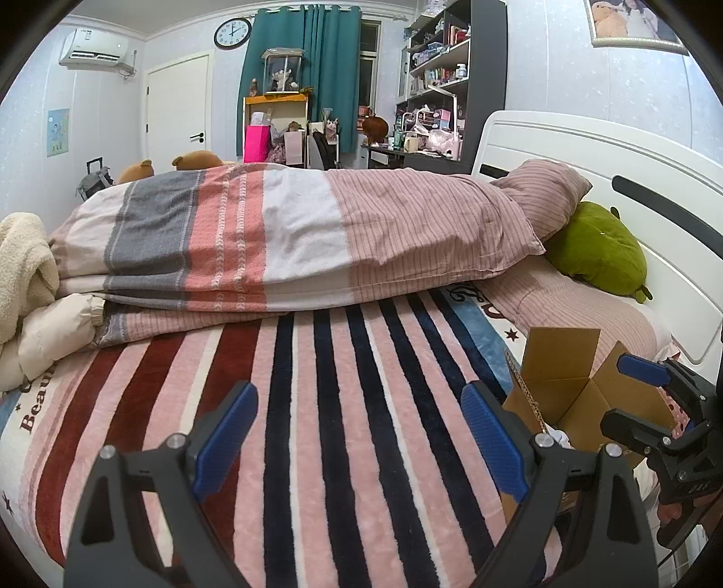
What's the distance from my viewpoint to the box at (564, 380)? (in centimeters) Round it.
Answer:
27 cm
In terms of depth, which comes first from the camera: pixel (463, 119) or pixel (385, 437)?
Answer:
Pixel (385, 437)
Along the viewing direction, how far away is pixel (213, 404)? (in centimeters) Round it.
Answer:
34 cm
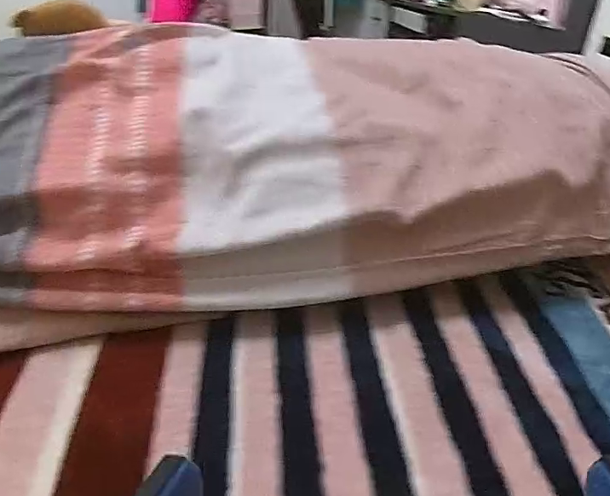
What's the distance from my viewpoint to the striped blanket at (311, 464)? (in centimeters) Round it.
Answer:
37 cm
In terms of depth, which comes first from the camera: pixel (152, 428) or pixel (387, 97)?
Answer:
Pixel (152, 428)
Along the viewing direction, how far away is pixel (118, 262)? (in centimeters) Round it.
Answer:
47 cm
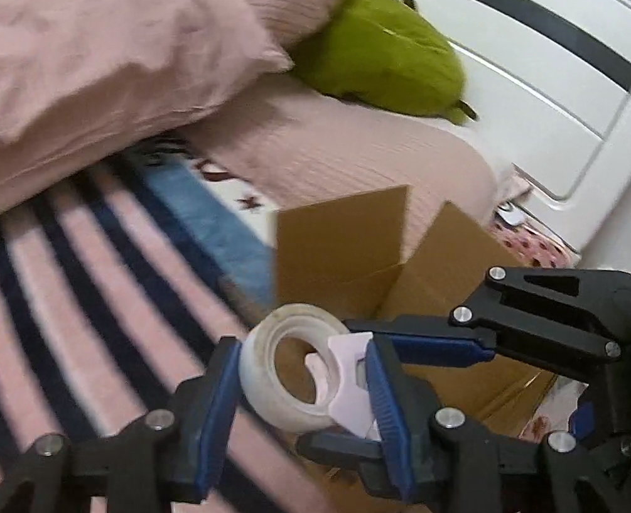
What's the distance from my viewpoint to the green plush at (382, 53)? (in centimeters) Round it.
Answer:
57 cm
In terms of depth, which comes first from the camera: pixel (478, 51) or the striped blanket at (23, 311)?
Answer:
The striped blanket at (23, 311)
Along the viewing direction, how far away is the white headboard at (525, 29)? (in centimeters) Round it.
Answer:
56 cm
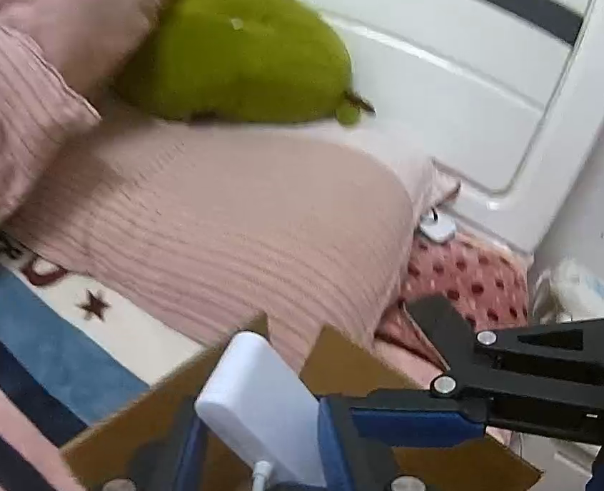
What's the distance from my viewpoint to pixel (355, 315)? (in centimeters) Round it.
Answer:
39 cm
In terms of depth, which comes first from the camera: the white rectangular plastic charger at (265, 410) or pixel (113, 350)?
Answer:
The white rectangular plastic charger at (265, 410)
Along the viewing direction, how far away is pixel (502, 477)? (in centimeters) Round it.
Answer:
19 cm
